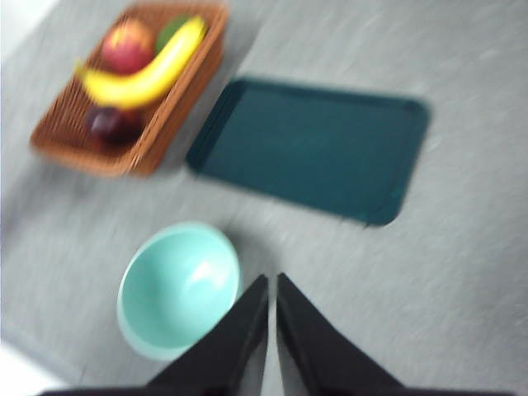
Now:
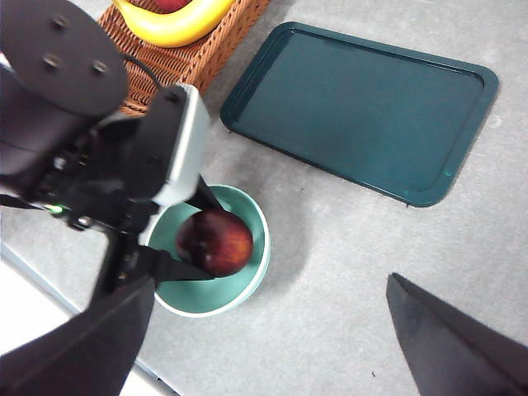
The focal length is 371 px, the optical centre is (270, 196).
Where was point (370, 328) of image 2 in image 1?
hidden
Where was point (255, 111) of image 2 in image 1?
[217, 157]
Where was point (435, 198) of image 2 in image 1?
[389, 217]
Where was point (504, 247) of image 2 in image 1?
[455, 254]
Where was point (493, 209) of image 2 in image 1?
[441, 221]
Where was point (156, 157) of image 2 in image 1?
moved
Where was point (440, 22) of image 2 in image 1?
[373, 65]
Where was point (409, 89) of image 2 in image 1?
[353, 124]
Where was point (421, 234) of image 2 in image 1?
[380, 252]
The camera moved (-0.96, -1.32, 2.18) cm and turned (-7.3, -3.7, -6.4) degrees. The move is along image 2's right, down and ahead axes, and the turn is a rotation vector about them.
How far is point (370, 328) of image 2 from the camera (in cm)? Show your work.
Same point in image 1: hidden, so can't triangulate
Depth ≈ 31.8 cm
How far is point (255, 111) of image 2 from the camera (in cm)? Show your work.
Same point in image 1: (217, 157)
Lens distortion: small
Corrected for the turn = (217, 157) rotated by (7.3, 3.7, 6.4) degrees = (248, 104)
Parallax in x = 248 − 255 = -7 px, too small to triangulate
Depth ≈ 43.8 cm
